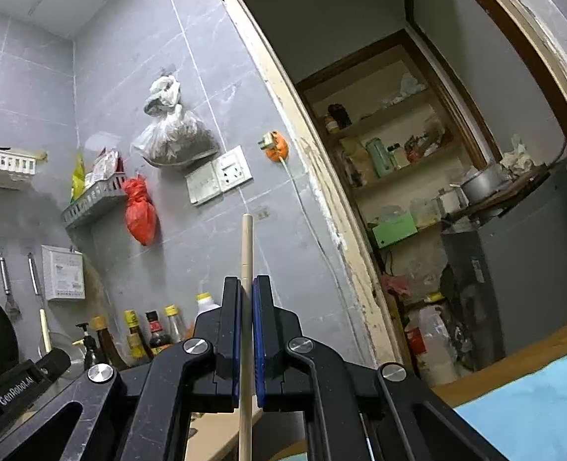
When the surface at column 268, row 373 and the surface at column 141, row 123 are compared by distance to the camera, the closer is the surface at column 268, row 373.
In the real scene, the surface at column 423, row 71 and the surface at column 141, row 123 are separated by 171.9 cm, point to point.
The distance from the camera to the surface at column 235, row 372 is 7.9 cm.
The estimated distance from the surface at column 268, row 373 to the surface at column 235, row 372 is 0.9 cm.
